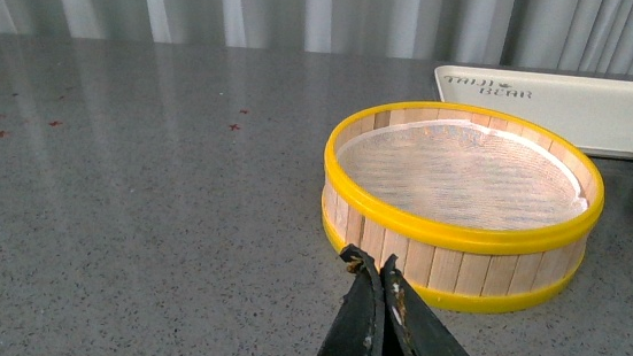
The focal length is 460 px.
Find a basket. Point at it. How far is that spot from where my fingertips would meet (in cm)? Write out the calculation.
Where the fingertips would meet: pixel (369, 282), depth ≈ 10.2 cm
Basket: pixel (465, 269), depth ≈ 29.6 cm
Forward = object depth - fingertip depth = 29.6 - 10.2 = 19.4 cm
Right of the fingertips ≈ 7.9 cm
Down from the fingertips ≈ 3.3 cm
Distance = √(forward² + right² + down²) = √(19.4² + 7.9² + 3.3²) = 21.2 cm
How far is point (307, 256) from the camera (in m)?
0.353
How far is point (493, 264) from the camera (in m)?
0.292
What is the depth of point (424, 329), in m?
0.077
